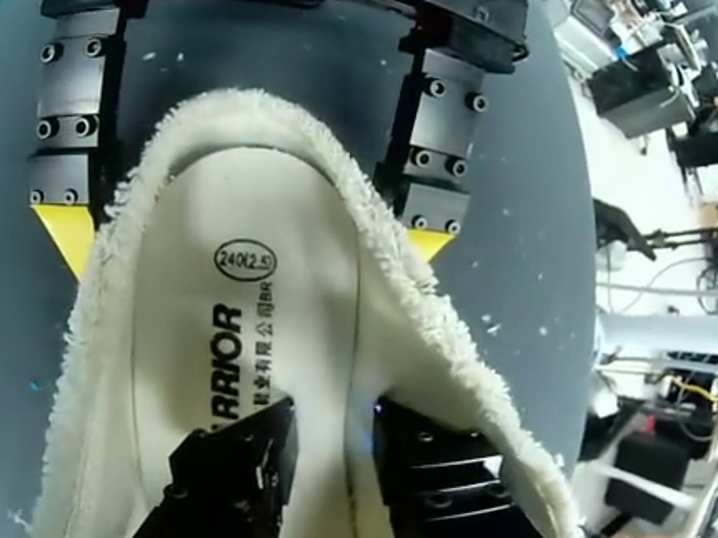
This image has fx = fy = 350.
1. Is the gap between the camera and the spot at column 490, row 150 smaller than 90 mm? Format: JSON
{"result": false}
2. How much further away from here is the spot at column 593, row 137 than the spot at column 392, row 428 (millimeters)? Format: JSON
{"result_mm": 1426}
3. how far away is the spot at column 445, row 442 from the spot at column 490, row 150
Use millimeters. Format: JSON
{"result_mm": 142}
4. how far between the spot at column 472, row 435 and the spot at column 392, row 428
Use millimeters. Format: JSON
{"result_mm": 21}
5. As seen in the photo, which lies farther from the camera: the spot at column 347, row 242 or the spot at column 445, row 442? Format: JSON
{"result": "spot at column 347, row 242"}
